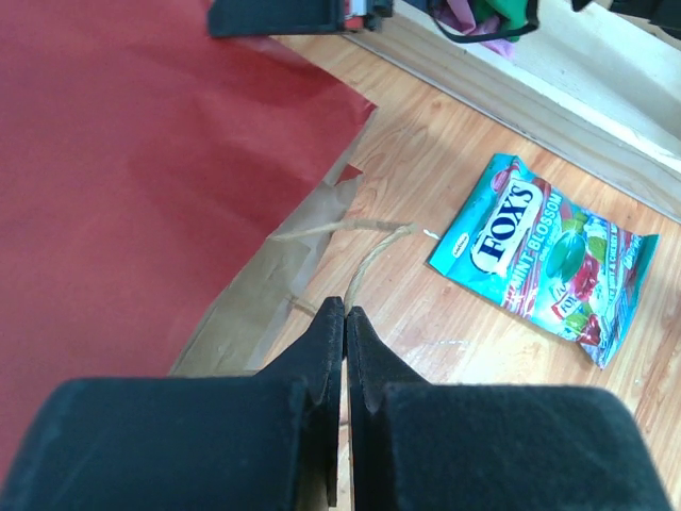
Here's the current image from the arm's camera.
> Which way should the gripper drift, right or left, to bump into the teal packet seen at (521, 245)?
Right.
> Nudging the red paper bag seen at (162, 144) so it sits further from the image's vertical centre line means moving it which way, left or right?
Left.
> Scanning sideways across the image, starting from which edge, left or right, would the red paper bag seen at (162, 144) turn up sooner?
Left.
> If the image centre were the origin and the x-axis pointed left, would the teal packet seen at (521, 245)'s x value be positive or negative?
Negative.
